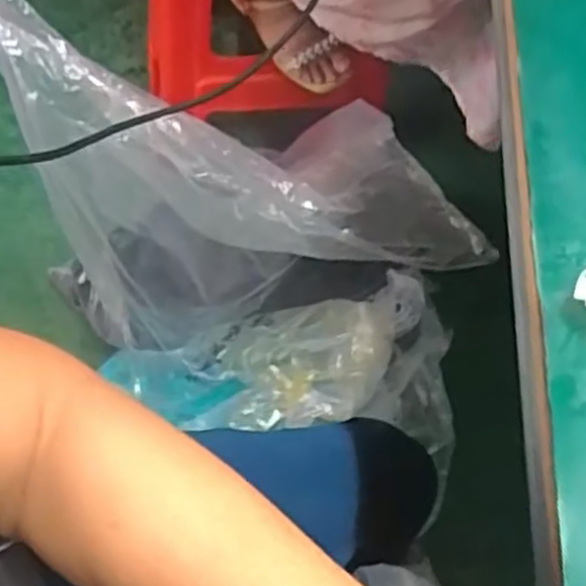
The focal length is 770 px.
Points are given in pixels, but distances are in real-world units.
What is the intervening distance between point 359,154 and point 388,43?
147 millimetres

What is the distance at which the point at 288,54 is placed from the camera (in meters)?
1.03

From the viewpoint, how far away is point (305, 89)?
3.584 feet

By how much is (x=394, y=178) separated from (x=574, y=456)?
1.619 ft

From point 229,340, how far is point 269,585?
59.8 centimetres

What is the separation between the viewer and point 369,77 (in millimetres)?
1063

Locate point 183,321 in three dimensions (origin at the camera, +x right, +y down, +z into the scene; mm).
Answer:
(-121, 31, 840)

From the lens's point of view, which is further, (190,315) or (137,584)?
(190,315)

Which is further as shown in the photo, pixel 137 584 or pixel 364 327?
pixel 364 327

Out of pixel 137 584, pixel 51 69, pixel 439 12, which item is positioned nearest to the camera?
pixel 137 584

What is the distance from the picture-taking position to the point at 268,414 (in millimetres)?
683

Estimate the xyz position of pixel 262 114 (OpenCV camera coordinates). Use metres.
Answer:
(-0.047, -0.269, 1.159)

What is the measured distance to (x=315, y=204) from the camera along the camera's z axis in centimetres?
70.0

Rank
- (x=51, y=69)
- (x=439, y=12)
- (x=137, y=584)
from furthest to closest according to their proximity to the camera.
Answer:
(x=439, y=12) > (x=51, y=69) > (x=137, y=584)

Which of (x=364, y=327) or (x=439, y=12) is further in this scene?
(x=439, y=12)

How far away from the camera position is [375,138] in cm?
83.4

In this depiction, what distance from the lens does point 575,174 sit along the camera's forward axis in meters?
0.39

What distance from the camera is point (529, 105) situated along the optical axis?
40.6cm

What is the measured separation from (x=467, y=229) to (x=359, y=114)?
0.21 metres

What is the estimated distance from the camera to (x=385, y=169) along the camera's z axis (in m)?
0.78

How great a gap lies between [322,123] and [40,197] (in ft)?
1.71

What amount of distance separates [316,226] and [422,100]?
475 millimetres

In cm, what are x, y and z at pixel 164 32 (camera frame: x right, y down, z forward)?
(-18.0, -36.3, 106.5)
